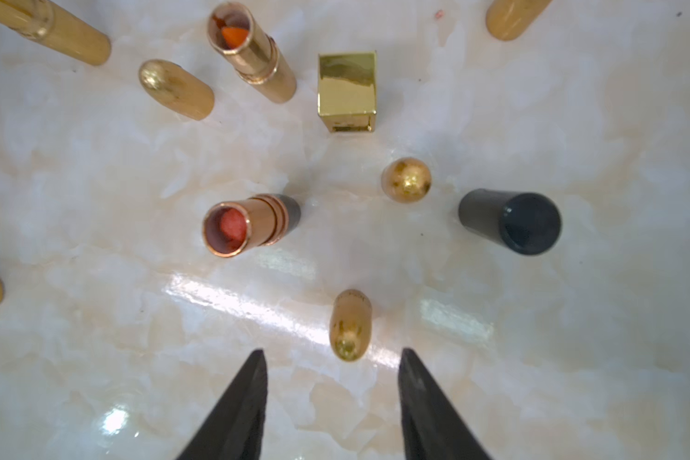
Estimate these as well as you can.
depth to the bullet-shaped gold cap seen at (x=174, y=87): 13.5 cm.
true length of the bullet-shaped gold cap seen at (x=174, y=87): 3.6 cm.
the bullet-shaped gold cap seen at (x=174, y=87) width, estimated: 1.7 cm.
